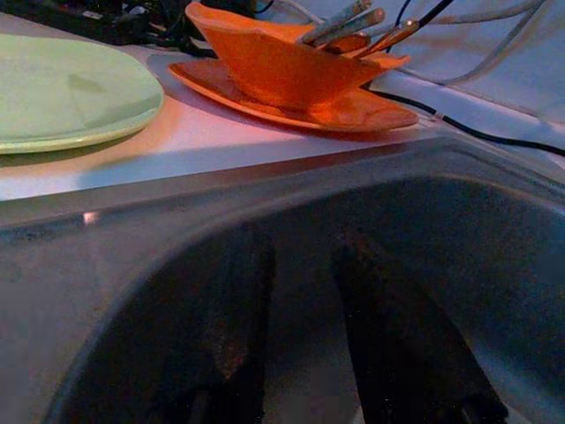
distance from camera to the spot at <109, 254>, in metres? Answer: About 0.127 metres.
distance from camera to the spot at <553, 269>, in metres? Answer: About 0.281 metres.
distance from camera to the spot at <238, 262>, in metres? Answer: About 0.079 metres.
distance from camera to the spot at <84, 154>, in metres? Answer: About 0.186 metres.
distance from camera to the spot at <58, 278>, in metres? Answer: About 0.112 metres.
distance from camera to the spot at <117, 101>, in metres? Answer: About 0.248 metres.
